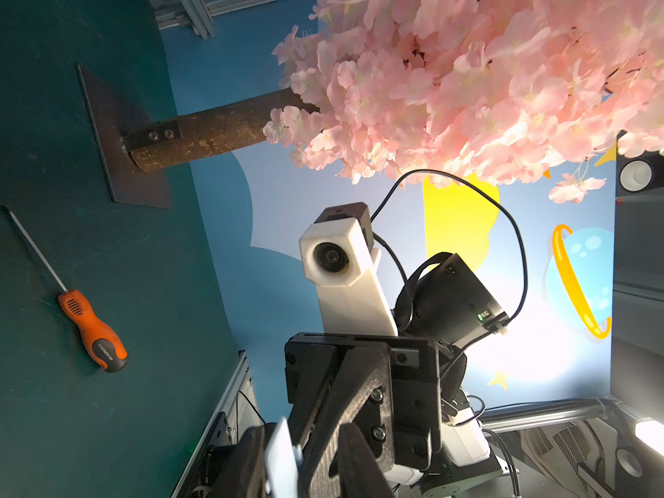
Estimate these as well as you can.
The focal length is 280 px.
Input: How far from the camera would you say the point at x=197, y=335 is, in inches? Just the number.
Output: 18
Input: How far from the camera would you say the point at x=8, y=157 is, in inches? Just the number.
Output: 8
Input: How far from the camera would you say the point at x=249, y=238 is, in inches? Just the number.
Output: 24
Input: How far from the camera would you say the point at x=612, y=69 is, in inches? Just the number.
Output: 10
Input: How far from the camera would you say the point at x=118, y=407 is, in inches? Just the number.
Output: 10
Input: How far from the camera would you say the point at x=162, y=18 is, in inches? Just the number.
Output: 20
